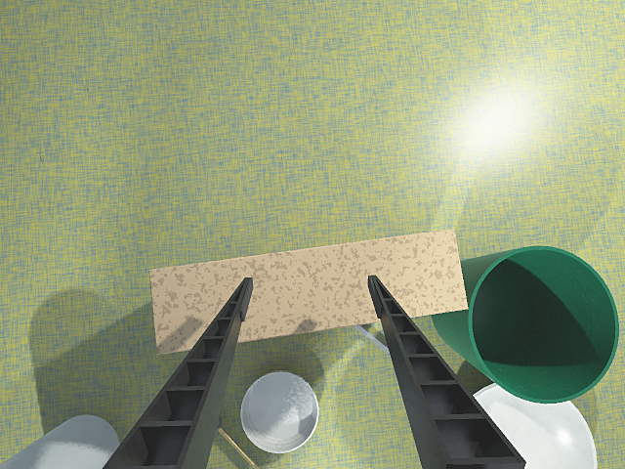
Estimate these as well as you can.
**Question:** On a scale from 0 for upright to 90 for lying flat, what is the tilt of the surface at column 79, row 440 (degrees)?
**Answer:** 1

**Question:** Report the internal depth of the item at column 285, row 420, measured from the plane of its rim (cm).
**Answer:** 1.5

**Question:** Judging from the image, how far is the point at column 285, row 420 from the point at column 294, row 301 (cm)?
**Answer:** 16.8

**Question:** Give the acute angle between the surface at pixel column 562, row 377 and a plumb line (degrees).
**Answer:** 4

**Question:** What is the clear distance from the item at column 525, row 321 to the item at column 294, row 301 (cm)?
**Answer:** 1.8

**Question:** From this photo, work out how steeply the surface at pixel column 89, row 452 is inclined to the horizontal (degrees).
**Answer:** 90

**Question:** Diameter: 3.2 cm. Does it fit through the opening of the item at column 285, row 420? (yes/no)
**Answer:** yes

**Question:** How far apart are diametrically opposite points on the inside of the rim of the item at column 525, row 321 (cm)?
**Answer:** 10.4

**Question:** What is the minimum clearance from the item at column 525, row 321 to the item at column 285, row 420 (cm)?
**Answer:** 12.4

